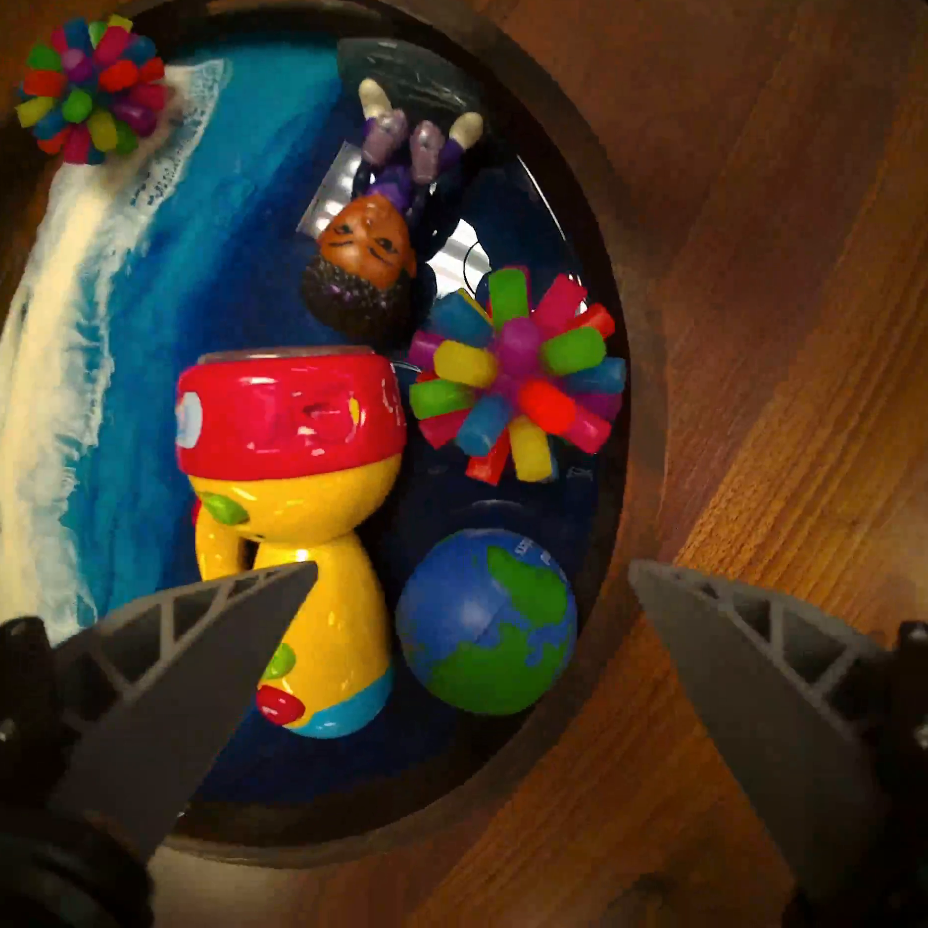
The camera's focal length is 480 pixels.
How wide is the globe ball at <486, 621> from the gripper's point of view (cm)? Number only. 5.8
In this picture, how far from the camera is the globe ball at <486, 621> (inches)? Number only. 5.6
